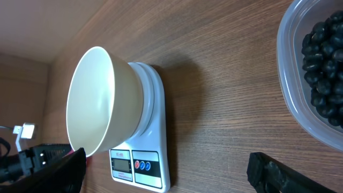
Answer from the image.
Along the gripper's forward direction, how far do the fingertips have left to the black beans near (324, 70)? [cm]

4.7 cm

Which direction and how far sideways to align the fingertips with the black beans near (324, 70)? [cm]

Right by 10.9 cm

